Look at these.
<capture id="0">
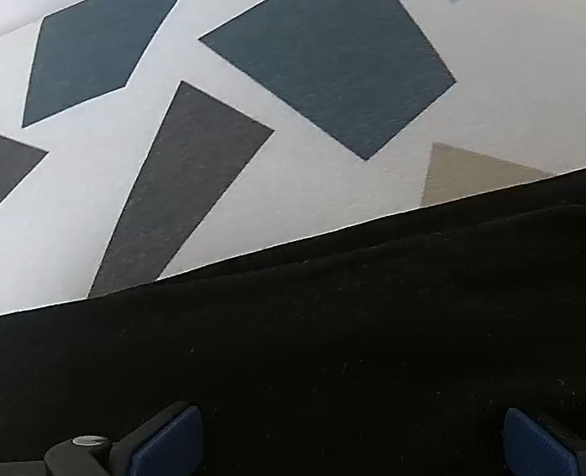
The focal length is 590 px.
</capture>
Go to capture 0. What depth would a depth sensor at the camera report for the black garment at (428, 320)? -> about 15.0 cm
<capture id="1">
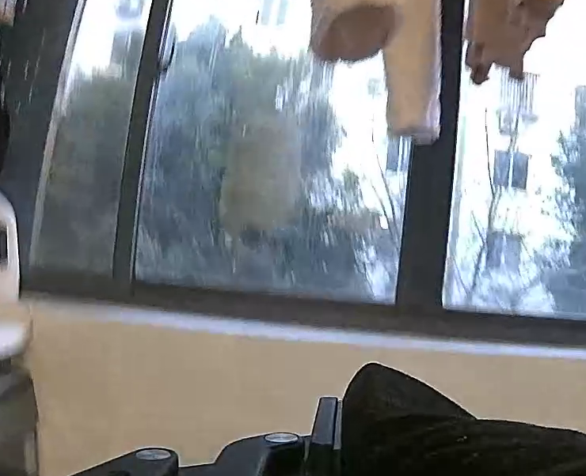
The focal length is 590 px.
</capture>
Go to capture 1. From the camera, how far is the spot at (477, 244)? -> about 141.8 cm
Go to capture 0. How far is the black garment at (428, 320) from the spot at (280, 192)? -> about 8.8 cm
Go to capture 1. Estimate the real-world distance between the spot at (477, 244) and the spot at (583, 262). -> about 29.8 cm
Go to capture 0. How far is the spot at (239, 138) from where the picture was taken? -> about 24.0 cm
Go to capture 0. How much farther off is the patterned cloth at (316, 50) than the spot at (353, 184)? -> about 5.0 cm
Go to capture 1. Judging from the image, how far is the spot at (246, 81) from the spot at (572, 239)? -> about 93.0 cm
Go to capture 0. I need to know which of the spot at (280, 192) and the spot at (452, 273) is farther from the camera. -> the spot at (280, 192)
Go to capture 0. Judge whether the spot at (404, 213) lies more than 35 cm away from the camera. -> no
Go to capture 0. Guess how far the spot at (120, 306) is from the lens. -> about 17.3 cm
